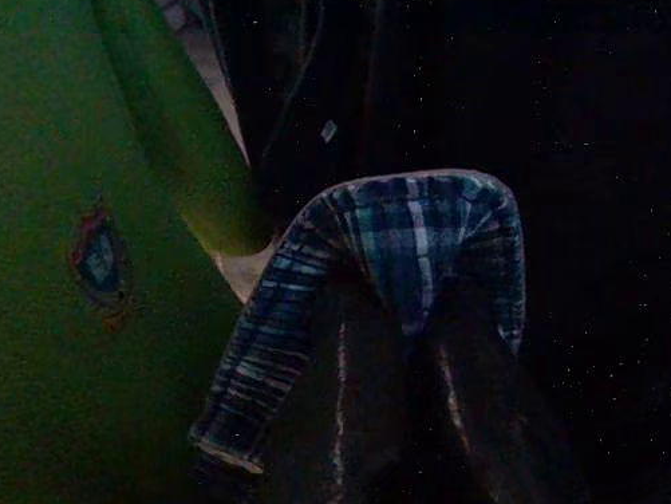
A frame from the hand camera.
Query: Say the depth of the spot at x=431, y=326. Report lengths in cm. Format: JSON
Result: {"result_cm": 7.7}
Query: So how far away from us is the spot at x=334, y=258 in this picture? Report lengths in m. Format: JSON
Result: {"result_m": 0.088}
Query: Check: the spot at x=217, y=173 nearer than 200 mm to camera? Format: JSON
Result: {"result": false}
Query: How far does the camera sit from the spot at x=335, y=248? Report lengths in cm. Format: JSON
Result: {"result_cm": 8.6}
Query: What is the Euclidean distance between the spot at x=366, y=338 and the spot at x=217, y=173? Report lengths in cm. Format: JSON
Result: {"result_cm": 32.4}
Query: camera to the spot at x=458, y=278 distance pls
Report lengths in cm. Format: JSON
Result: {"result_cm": 8.7}
